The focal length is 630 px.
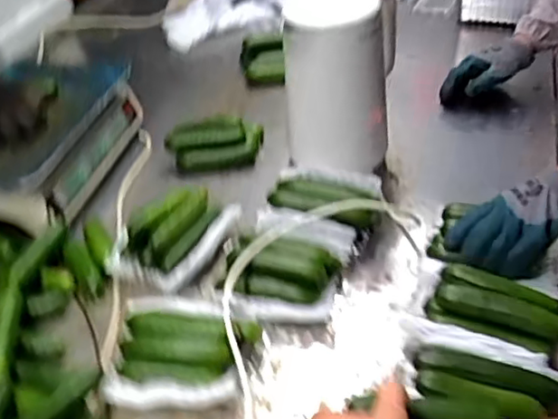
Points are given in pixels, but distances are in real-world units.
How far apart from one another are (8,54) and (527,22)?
1.088m

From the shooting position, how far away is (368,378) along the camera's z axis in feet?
2.200

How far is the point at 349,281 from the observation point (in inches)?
31.26

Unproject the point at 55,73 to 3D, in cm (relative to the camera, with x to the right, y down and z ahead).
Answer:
(-35.1, -21.4, 101.1)

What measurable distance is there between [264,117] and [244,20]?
12.83 inches

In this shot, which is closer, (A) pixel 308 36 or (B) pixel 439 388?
(B) pixel 439 388

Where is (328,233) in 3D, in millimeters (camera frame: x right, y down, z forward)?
(64, 31, 779)

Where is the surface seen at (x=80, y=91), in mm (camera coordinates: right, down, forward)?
(-304, -181, 985)

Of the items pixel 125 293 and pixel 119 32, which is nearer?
pixel 125 293

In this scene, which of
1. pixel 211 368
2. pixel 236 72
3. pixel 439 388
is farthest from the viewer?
pixel 236 72

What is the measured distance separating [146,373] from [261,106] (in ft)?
2.028

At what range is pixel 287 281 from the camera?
0.730 metres

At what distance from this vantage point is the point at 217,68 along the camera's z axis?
124.4 centimetres

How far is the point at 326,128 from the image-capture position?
85.4 cm

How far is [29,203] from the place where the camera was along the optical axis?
856mm

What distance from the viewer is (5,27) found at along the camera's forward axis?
140.1 centimetres

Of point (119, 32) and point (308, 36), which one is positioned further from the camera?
point (119, 32)

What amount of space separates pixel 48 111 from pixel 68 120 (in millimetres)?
36

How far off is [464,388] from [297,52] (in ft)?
1.487

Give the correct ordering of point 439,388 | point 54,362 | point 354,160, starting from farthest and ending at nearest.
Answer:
point 354,160 > point 54,362 > point 439,388

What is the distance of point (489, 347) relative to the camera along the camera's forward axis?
622mm

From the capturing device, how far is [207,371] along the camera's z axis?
649mm

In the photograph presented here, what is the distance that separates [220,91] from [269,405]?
0.713m
